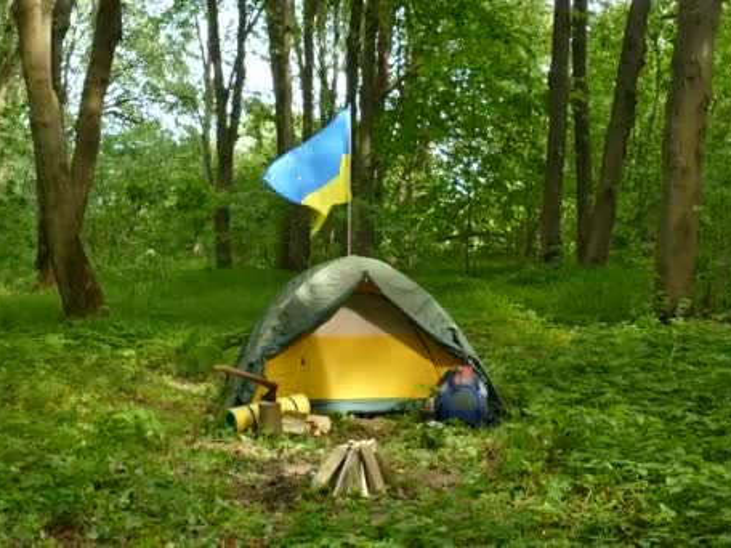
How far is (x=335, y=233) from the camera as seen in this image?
22850 millimetres

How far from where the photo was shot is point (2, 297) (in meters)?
15.9

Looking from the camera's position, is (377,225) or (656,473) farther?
(377,225)

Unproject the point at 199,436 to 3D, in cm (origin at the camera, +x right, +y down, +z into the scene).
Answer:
(-135, 133, 809)

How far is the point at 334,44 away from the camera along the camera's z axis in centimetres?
3175

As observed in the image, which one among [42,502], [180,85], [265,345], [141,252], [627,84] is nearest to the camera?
[42,502]

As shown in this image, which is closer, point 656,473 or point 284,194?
point 656,473

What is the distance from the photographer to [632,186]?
23175 mm

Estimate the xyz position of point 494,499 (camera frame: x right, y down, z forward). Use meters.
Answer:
(0.78, 1.37, 6.10)

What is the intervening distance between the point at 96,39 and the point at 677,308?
27.6ft

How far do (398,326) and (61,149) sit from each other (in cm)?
571

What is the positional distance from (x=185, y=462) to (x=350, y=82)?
14067mm

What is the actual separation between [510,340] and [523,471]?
557 cm

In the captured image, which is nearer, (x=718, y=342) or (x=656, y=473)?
(x=656, y=473)

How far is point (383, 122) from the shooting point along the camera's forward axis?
21171mm

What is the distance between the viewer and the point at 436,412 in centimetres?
873

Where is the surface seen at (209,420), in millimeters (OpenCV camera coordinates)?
(-1351, 1268, 8587)

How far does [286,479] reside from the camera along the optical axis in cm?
683

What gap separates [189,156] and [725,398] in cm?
2718

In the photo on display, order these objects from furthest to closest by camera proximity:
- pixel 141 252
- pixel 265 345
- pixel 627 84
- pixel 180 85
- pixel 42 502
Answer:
pixel 180 85, pixel 141 252, pixel 627 84, pixel 265 345, pixel 42 502

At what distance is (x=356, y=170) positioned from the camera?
18945 millimetres

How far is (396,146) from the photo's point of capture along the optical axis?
21151 millimetres

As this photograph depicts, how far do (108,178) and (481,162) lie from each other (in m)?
9.79
